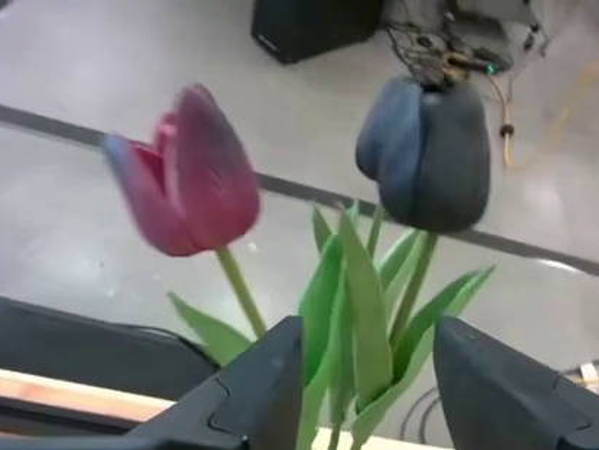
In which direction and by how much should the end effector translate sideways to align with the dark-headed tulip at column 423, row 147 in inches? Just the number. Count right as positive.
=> 0.6
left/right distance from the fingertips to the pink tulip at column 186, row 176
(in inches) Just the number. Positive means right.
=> -2.0
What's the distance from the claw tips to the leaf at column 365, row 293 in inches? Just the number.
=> 2.4
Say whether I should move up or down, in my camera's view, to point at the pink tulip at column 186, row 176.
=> up
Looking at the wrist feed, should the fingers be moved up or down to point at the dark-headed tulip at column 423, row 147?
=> up
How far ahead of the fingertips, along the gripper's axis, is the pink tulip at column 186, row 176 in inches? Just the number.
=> 1.4
